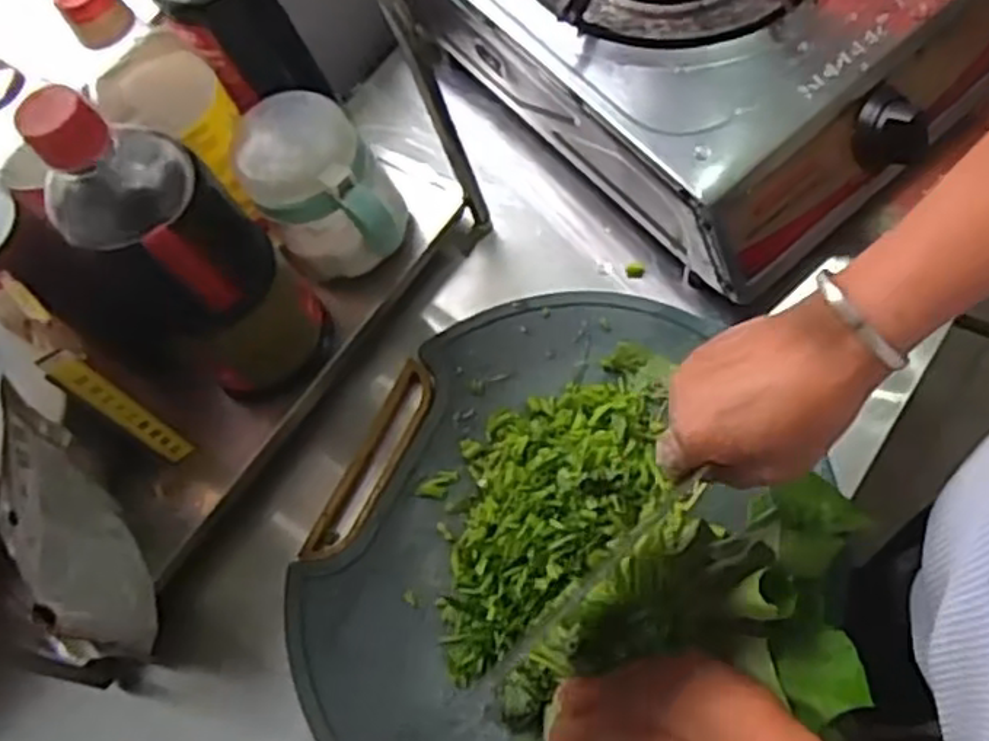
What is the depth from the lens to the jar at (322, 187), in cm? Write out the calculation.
Edges: (261, 101), (374, 271)
Real size across the line of sight ≈ 13.4 cm
Size in pixels = √((374 − 261)² + (271 − 101)²) = 204 px
Focal length ≈ 890 px
Distance from the camera = focal length × real size ÷ size in pixels = 890 × 13.4 ÷ 204 = 58.5 cm
